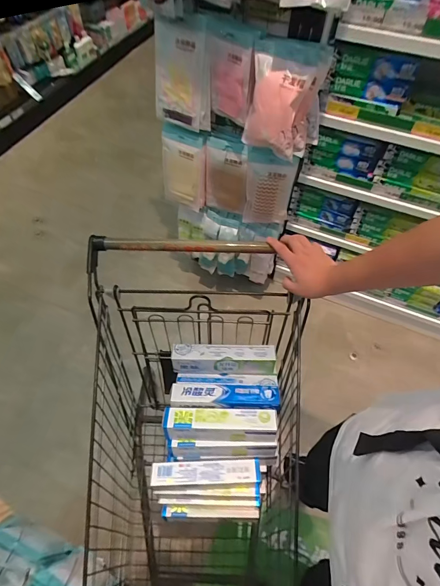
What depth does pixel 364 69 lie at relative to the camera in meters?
0.879

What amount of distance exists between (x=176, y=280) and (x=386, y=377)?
1057 mm

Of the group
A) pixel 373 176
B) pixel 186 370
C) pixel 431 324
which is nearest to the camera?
pixel 186 370

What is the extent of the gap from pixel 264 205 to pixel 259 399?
0.702 m

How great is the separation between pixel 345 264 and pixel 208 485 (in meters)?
0.513

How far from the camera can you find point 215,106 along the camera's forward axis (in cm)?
99.8

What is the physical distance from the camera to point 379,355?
1482 millimetres

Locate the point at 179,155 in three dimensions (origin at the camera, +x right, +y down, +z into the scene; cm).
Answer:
(-13.5, -46.4, 113.3)

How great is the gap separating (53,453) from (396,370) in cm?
142.0

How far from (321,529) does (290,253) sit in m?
1.006

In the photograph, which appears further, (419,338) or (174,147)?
(419,338)

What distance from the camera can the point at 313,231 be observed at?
1.395 meters

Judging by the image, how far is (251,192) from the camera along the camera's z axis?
1.105m

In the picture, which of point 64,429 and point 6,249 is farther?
point 6,249

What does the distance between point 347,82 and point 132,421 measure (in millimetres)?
1100

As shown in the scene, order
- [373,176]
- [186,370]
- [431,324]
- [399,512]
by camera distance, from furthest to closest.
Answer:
[431,324] → [373,176] → [186,370] → [399,512]

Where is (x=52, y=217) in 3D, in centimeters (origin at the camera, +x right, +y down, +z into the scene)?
(-96.7, -43.9, 194.1)

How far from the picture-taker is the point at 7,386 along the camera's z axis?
135.0 cm

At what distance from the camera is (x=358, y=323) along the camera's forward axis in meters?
1.530

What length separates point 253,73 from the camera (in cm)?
85.4

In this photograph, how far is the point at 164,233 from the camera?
6.051 ft

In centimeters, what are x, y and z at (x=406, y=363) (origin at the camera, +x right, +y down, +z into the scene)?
(81.4, 30.6, 146.3)

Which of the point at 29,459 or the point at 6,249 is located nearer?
the point at 29,459
